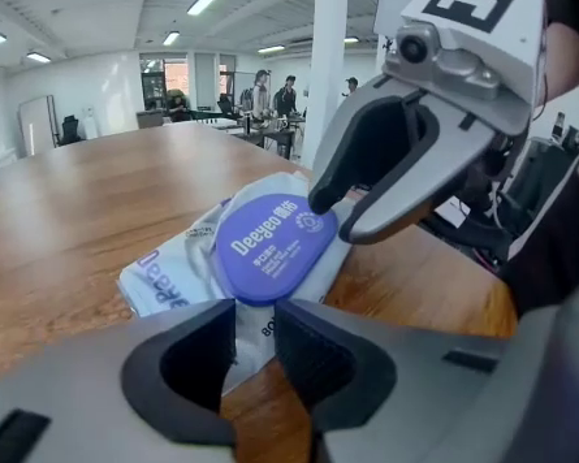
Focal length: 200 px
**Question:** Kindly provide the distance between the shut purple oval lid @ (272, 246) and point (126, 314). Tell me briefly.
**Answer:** Somewhere around 11.4 cm.

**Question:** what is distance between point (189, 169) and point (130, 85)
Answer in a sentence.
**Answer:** I'd say 595.6 cm.

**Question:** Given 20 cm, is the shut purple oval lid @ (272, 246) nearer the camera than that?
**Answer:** yes

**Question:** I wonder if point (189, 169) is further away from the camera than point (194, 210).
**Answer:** yes

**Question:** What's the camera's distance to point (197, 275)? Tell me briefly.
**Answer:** 12.0 cm or so.

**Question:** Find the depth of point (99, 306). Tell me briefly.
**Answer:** Maybe 10.1 cm.

